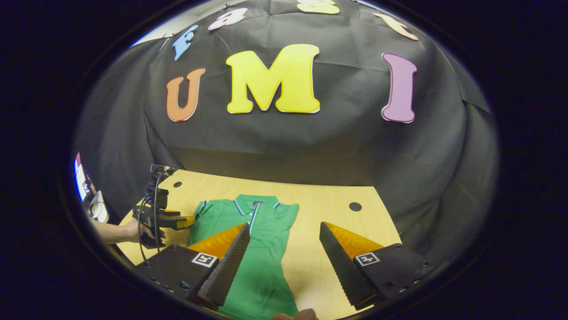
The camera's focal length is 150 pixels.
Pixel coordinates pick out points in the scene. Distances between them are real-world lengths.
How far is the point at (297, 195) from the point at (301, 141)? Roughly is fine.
25 centimetres
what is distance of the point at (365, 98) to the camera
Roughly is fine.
37 centimetres
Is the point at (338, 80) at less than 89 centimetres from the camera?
yes
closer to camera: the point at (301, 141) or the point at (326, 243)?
the point at (326, 243)
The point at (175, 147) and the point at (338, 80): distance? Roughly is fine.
84 centimetres
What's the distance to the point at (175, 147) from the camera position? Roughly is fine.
61 centimetres
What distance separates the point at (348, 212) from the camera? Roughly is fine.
47 centimetres
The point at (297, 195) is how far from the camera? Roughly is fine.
57 centimetres
